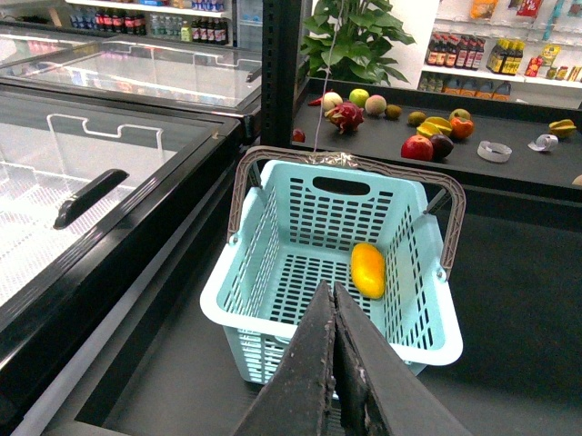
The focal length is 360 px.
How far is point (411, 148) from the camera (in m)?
1.146
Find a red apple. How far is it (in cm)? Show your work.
Position in the image: (416, 147)
Edges: (402, 145), (432, 149)
Span in pixels = √((432 - 402)² + (149 - 145)²) = 30 px
Actual span ≈ 9.2 cm
Distance from the camera = focal length · actual span / span in pixels = 360 · 9.2 / 30 = 110.4 cm
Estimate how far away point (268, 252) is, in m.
0.649
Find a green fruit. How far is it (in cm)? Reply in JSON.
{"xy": [416, 117], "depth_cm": 143.3}
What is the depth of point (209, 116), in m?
0.943
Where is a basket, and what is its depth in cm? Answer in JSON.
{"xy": [312, 211], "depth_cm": 71.4}
